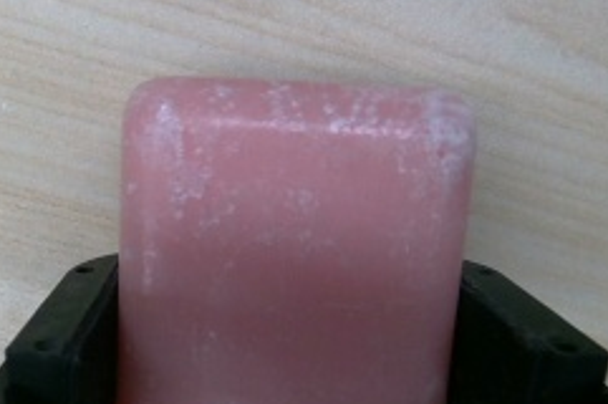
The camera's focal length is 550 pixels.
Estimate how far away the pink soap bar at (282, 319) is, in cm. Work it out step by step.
Real span ≈ 4.7 cm
Edges: (121, 313), (451, 327)
Span in the image = √((451 − 121)² + (327 − 313)²) = 330 px
Distance from the camera = focal length × real span / span in the image = 550 × 4.7 / 330 = 7.8 cm
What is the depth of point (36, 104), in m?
0.11
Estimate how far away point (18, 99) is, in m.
0.11
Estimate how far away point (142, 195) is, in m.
0.07
